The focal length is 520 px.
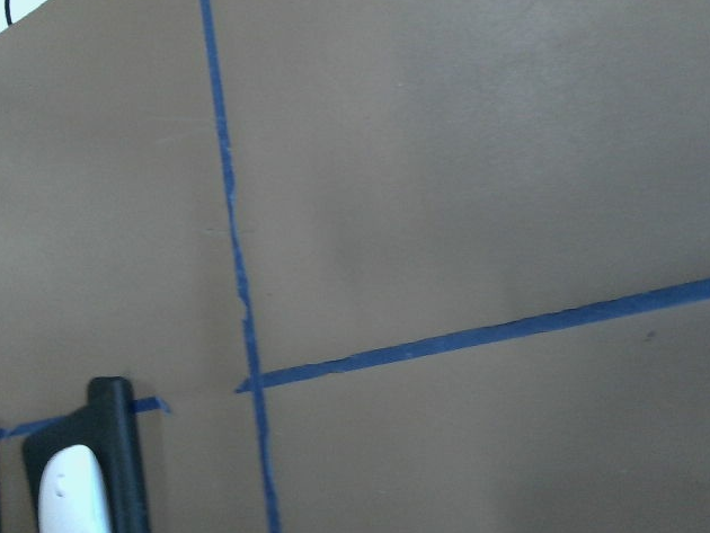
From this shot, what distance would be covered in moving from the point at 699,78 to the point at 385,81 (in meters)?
0.18

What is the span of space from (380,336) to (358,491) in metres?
0.10

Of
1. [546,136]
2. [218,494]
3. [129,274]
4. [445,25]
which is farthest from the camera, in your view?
[129,274]

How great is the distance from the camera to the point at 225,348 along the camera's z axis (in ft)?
1.24

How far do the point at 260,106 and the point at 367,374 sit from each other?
212mm

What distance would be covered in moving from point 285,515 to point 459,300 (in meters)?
0.18

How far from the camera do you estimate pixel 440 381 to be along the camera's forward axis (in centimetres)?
31.4

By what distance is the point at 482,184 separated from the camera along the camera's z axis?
0.32 m

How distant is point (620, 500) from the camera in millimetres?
269

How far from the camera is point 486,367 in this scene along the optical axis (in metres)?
0.30

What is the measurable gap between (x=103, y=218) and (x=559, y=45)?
14.74 inches

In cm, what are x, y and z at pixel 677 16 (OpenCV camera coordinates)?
(17.6, -13.6, 28.1)

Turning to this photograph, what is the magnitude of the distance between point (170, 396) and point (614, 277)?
0.32 meters

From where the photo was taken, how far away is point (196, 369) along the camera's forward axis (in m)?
0.39

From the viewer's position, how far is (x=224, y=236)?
0.39 meters

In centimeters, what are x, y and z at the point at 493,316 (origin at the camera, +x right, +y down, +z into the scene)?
(8.1, 2.9, 30.5)

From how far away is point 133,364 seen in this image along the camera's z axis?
0.41 m

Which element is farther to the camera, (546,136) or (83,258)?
(83,258)

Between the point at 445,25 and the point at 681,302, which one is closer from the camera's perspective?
the point at 681,302

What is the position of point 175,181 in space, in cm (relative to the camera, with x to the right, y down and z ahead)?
(-14.4, -6.8, 41.6)

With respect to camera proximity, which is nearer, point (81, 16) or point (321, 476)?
point (321, 476)

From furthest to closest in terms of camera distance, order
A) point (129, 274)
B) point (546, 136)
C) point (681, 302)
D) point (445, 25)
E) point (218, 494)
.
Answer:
point (129, 274) > point (218, 494) > point (445, 25) > point (546, 136) > point (681, 302)

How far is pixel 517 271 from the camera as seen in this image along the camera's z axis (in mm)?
302
